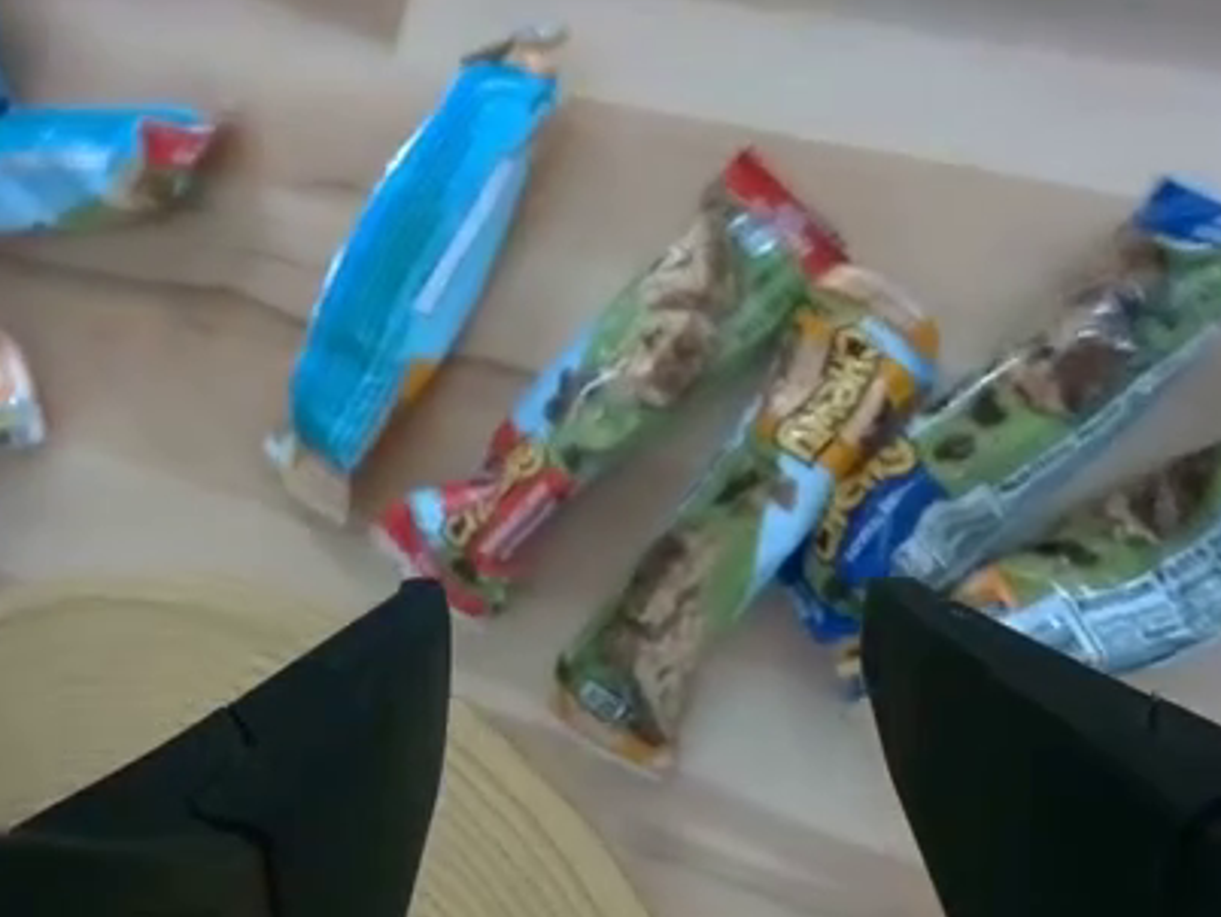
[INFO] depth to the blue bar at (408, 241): 24.6 centimetres
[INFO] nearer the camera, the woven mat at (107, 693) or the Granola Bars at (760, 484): the Granola Bars
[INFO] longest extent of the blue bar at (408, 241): 13.9 centimetres
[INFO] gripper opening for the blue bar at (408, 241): 3.7 centimetres
